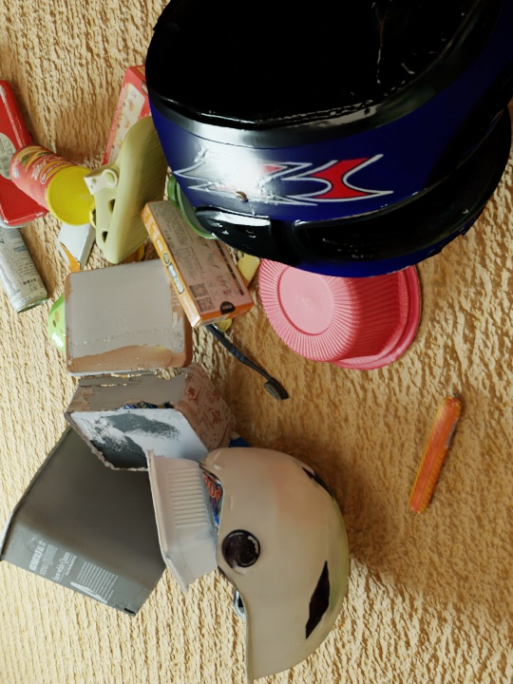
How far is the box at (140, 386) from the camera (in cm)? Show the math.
Edge pixels: (141, 262), (141, 470)
True size across the line of sight: about 25.5 cm
Apparent size = 470 - 262 = 208 px
Focal length: about 870 px
Distance = focal length * true size / apparent size = 870 * 25.5 / 208 = 106.7 cm
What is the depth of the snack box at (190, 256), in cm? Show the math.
Edge pixels: (166, 200), (226, 319)
True size across the line of sight: about 15.1 cm
Apparent size = sqrt((226 - 166)^2 + (319 - 200)^2) = 133 px
Distance = focal length * true size / apparent size = 870 * 15.1 / 133 = 98.8 cm
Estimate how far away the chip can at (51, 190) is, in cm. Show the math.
Edge pixels: (10, 164), (93, 205)
True size across the line of sight: about 12.0 cm
Apparent size = sqrt((93 - 10)^2 + (205 - 164)^2) = 93 px
Distance = focal length * true size / apparent size = 870 * 12.0 / 93 = 112.3 cm
